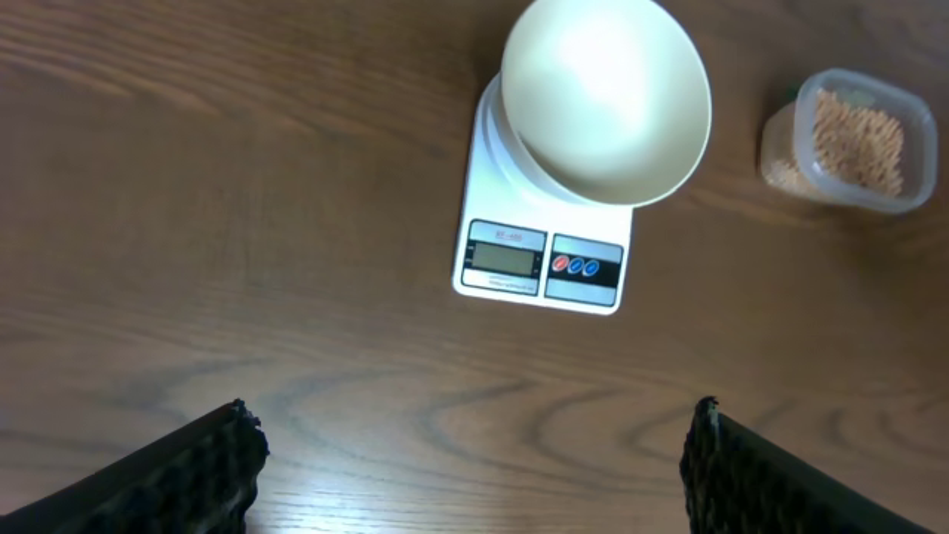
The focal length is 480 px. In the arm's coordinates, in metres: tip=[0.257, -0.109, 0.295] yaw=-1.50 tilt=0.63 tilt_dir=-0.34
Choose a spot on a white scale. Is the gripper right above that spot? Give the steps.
White scale: pixel (541, 254)
Where the gripper would land: (372, 350)
Offset right in the picture ≈ 0.137 m
Offset up in the picture ≈ 0.082 m
Picture right, in the arm's axes = (cos(yaw), sin(yaw)) = (cos(-1.50), sin(-1.50)) = (0.071, -0.997)
Picture up, in the arm's axes = (-sin(yaw), cos(yaw)) = (0.997, 0.071)
Move = offset right × picture right + offset up × picture up = 0.137 × (0.071, -0.997) + 0.082 × (0.997, 0.071) = (0.091, -0.131) m
Target = tip + move = (0.257, -0.109) + (0.091, -0.131) = (0.348, -0.240) m
Length of the move = √(0.091² + (-0.131)²) = 0.160 m
Lined up (within 0.02 m)? 0.160 ≥ 0.02, so no
